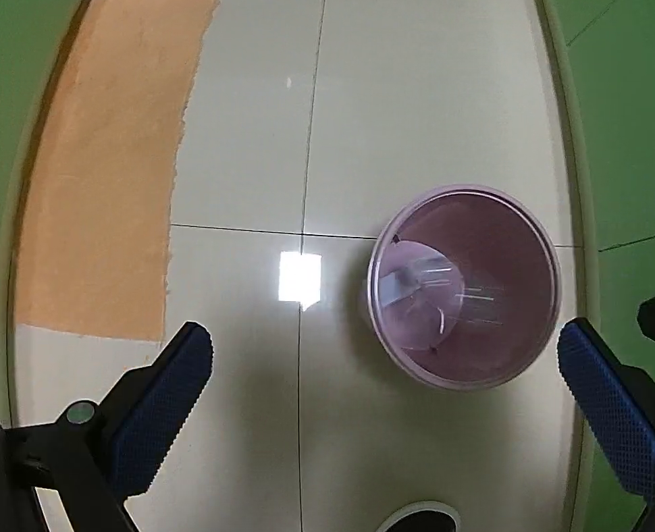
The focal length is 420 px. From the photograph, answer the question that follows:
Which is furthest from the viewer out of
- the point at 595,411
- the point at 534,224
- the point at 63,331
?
the point at 63,331

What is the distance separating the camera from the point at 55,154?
1.841ft

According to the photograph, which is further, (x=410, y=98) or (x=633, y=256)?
(x=410, y=98)

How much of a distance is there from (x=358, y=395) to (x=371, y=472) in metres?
0.125

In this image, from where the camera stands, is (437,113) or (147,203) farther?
(437,113)

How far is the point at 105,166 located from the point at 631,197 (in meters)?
0.799

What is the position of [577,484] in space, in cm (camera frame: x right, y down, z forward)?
(43.0, 42.0, 58.3)

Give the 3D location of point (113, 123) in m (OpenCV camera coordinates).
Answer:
(-0.351, -0.212, 0.577)

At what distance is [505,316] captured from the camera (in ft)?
1.561

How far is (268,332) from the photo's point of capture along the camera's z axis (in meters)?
0.573

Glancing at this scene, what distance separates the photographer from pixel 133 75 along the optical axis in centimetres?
58.8

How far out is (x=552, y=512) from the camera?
22.65 inches

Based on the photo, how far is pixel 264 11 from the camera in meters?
0.625

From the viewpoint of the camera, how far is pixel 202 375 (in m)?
0.111

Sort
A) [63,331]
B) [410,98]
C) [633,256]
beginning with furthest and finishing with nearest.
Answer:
[410,98] → [63,331] → [633,256]

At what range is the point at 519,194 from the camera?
0.632m

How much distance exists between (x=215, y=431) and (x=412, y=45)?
2.301 ft

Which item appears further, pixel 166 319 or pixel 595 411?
pixel 166 319

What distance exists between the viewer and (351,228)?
59.9 cm

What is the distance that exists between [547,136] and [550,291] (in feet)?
1.299

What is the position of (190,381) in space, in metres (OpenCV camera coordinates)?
(-0.037, 0.031, 0.104)

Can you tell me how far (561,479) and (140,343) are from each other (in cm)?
72.0

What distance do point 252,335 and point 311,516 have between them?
11.53 inches
